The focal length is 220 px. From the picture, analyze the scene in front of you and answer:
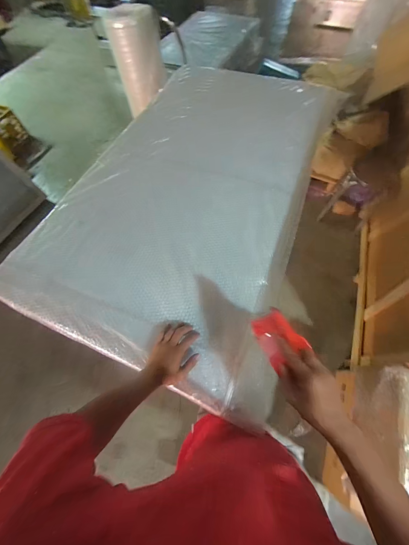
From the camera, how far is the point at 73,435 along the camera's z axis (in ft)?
1.000

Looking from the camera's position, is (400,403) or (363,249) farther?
(363,249)

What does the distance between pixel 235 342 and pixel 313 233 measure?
1.598 meters

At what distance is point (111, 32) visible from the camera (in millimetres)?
1315

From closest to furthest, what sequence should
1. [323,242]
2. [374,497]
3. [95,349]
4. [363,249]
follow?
[374,497], [95,349], [363,249], [323,242]

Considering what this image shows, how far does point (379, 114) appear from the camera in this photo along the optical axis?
1.498m

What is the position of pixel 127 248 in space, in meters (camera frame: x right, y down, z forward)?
(-0.261, -0.084, 0.723)

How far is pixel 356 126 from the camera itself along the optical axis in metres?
1.566

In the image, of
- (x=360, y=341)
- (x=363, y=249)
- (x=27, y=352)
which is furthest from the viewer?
(x=363, y=249)

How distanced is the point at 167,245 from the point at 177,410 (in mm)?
1036

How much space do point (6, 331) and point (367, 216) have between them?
245.5cm

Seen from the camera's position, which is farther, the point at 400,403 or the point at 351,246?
the point at 351,246

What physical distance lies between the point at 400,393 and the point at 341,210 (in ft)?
4.229

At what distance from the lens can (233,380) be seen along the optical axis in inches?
21.80

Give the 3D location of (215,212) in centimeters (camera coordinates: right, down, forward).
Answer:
(3.8, -21.8, 76.8)

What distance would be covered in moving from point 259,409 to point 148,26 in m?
2.555

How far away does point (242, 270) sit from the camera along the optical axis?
674 millimetres

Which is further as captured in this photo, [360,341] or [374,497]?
[360,341]

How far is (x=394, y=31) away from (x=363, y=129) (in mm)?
848

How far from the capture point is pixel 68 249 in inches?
28.61

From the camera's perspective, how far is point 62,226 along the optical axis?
74.8cm

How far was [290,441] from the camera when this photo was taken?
125.5cm

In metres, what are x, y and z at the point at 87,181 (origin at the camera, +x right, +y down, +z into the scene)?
(-0.458, -0.359, 0.816)
